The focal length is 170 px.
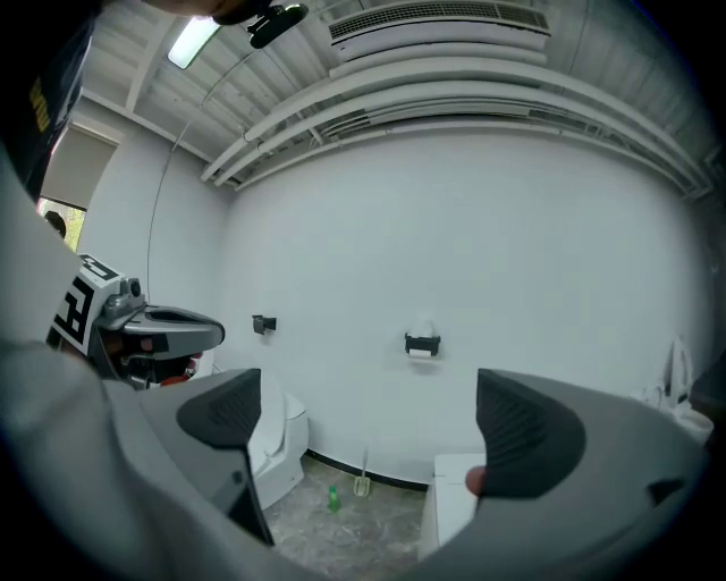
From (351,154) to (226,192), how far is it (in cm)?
187.8

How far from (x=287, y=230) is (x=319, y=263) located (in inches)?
18.46

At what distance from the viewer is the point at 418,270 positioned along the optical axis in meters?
0.865

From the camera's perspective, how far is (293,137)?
1404mm

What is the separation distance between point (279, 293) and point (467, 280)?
1.237m

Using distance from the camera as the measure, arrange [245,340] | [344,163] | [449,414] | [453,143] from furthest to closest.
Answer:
[245,340], [344,163], [453,143], [449,414]

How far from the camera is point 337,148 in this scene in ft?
3.985

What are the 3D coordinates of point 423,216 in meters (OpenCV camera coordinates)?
(0.344, -0.410, 0.885)

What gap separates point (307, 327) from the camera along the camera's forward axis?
1084 mm

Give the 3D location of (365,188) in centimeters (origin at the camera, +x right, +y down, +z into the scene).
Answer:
(2.5, -67.4, 105.0)

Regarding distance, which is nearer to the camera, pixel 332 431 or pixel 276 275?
pixel 332 431

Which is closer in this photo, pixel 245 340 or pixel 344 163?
pixel 344 163

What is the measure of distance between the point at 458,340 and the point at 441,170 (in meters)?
0.984

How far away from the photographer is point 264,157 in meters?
1.633

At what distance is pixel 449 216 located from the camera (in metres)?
0.830

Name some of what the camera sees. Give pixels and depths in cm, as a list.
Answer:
- toilet paper roll (420, 353): 73.5 cm

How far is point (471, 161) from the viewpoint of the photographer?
31.55 inches

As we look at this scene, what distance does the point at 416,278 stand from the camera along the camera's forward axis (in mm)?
863
